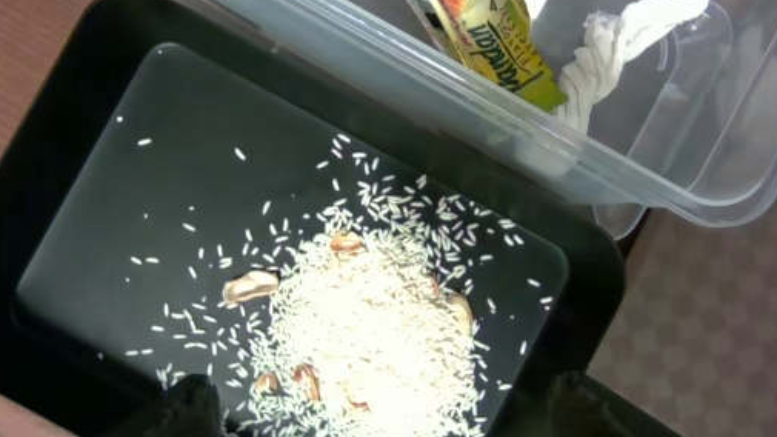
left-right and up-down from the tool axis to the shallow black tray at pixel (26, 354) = Left: 18 cm and down: 10 cm
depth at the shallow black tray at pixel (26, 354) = 25 cm
